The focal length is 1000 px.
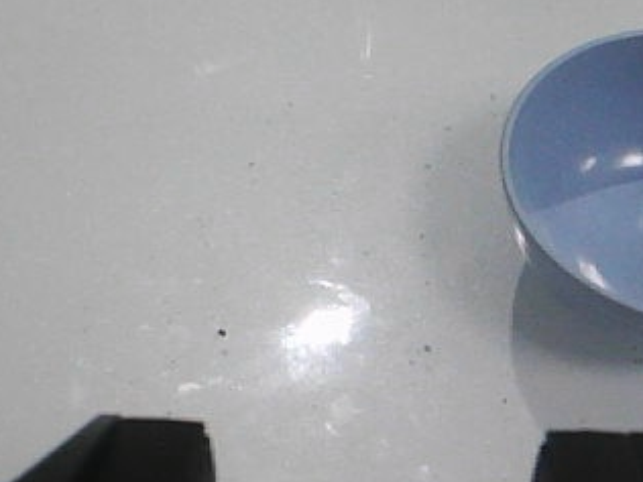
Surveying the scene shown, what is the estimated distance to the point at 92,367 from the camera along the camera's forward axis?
0.377 m

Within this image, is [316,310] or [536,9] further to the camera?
[536,9]

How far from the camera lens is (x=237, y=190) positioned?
1.386 ft

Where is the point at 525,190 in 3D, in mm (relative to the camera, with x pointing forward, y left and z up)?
(384, -79, 20)

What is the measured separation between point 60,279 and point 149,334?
0.152 feet

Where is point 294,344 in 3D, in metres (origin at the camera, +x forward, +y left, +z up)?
(0.377, 0.010, -0.039)

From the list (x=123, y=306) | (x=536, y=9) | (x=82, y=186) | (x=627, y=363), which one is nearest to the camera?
(x=627, y=363)

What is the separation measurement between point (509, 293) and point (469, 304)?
0.017 m

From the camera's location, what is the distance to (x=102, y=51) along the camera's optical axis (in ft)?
1.562

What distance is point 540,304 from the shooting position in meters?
0.381

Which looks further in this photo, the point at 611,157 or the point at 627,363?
the point at 611,157

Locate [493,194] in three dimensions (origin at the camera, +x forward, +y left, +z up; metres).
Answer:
(0.414, -0.072, 0.020)

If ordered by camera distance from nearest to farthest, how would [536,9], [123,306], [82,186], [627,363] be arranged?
[627,363]
[123,306]
[82,186]
[536,9]

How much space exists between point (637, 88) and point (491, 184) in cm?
7.0

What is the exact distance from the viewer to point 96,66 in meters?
0.471

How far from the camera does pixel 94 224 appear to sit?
1.366ft

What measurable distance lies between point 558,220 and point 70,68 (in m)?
0.235

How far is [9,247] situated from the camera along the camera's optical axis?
1.352 ft

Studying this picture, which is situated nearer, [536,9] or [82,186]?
[82,186]

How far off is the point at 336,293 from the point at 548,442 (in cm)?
28.0

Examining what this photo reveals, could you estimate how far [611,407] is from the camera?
35.3cm

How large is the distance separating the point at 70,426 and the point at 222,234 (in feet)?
0.317

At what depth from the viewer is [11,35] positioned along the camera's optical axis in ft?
1.595
